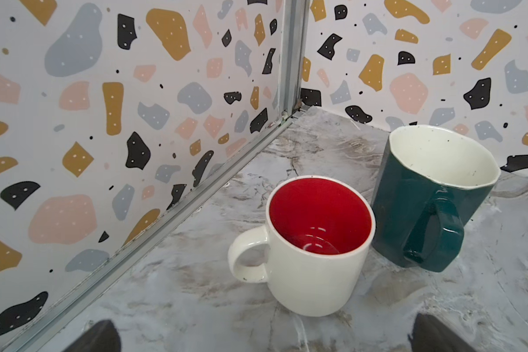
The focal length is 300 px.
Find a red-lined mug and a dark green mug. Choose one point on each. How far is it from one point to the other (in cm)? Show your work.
Red-lined mug: pixel (318, 230), depth ≈ 28.5 cm
Dark green mug: pixel (447, 192), depth ≈ 21.4 cm
Gap in the image plane ≈ 9.1 cm
Depth gap = 28.5 - 21.4 = 7.1 cm
Distance = sqrt(gap in the image plane^2 + depth gap^2) = sqrt(9.1^2 + 7.1^2) = 11.5 cm
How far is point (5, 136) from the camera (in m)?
0.222
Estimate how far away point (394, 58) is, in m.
0.448
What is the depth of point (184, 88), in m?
0.356
